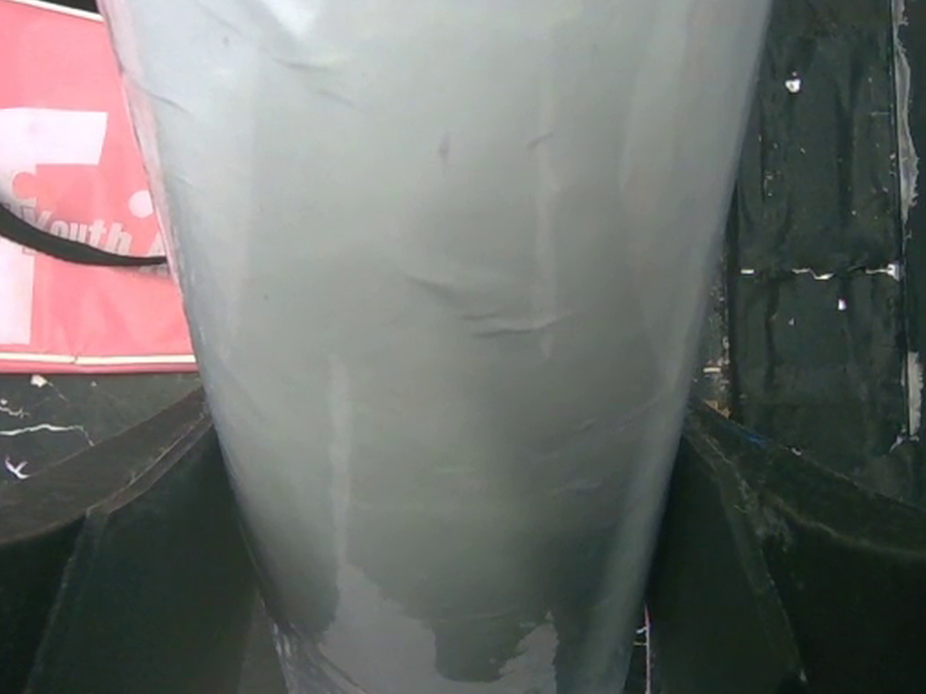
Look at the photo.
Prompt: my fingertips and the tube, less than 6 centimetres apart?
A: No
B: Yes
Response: A

